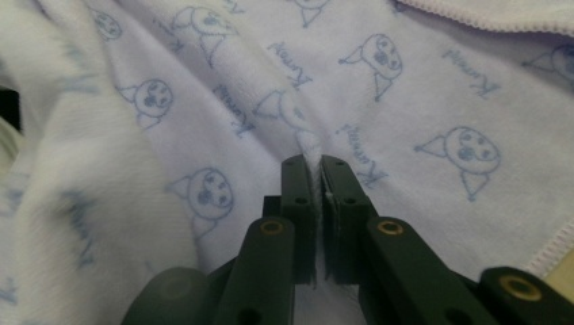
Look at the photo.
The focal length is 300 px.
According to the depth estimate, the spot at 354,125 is 0.137 m from the camera.
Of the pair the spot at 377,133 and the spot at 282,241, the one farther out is the spot at 377,133.
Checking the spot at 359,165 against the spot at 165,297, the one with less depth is the spot at 165,297.
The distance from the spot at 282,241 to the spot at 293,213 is 0.013 m.
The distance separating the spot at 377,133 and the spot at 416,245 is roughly 0.077 m.
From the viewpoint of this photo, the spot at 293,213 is 0.078 m away.
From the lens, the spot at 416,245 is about 0.063 m away.
